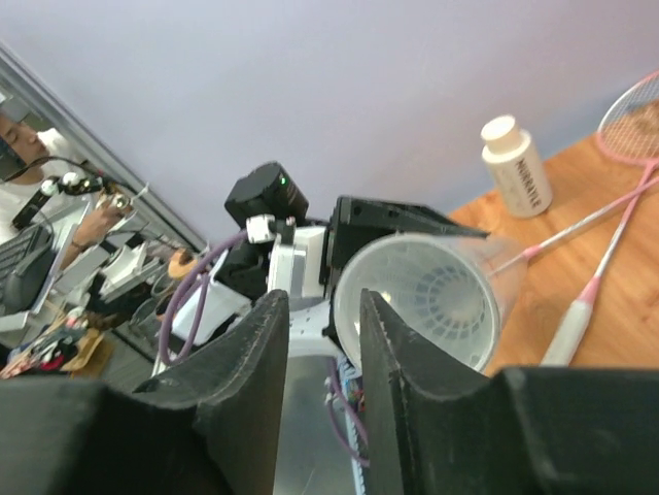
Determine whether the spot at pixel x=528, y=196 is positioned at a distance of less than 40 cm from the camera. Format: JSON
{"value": false}
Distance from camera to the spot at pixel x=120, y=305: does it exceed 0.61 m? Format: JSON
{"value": true}
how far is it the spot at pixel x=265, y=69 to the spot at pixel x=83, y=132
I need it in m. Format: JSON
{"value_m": 0.304}
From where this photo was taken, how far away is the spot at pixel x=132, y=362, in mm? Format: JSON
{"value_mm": 2803}
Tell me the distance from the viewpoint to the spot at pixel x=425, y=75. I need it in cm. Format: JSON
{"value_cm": 70.3}
